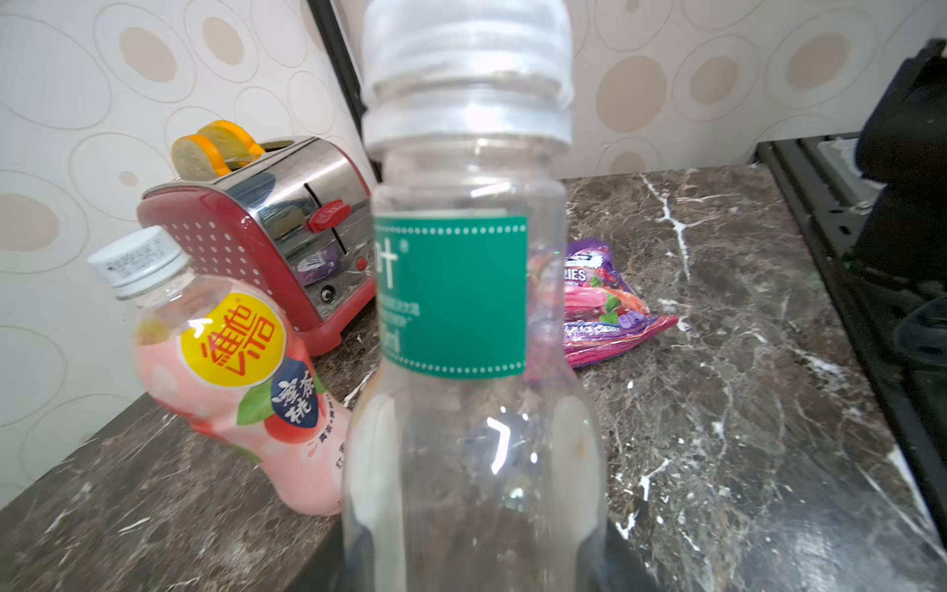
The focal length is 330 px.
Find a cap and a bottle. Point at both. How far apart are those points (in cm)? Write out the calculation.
Cap: pixel (467, 67), depth ~ 5.1 cm
Bottle: pixel (462, 307), depth ~ 5.8 cm
Gap in the image plane ~ 3.5 cm
Depth gap = 5.8 - 5.1 = 0.7 cm
Distance = sqrt(gap in the image plane**2 + depth gap**2) = sqrt(3.5**2 + 0.7**2) = 3.6 cm
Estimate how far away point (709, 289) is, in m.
0.322
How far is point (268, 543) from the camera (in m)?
0.245
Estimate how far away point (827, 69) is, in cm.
44.2
